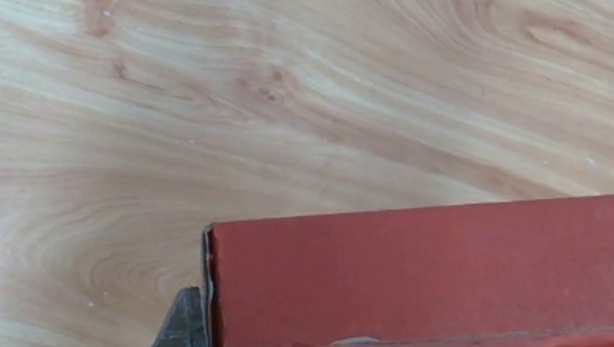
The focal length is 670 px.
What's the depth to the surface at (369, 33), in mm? It's roughly 363 mm from the lens.
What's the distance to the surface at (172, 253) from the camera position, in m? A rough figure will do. 0.31 m or so.
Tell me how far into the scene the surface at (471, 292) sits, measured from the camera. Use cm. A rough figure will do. Depth: 11 cm.
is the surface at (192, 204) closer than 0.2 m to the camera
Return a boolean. False
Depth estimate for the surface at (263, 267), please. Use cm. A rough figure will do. 11 cm, roughly.
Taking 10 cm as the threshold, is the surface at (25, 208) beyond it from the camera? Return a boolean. True
